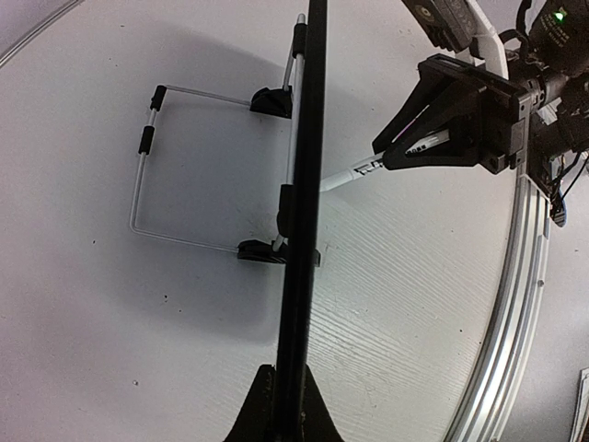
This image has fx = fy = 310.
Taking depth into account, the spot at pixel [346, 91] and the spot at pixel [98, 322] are 14.5 inches apart.
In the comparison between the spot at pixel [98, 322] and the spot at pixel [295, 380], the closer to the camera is the spot at pixel [295, 380].
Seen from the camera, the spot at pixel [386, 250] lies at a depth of 12.5 inches.
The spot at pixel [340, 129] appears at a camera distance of 13.6 inches.
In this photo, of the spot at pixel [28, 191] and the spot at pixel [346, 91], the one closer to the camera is the spot at pixel [28, 191].
